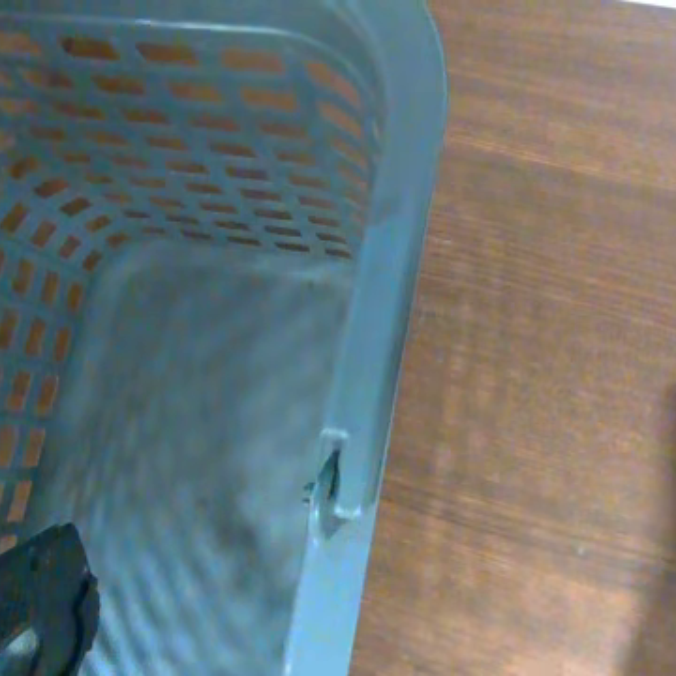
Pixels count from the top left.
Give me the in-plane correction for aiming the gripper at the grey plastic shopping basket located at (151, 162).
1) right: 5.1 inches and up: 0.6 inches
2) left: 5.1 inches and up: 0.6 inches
2)
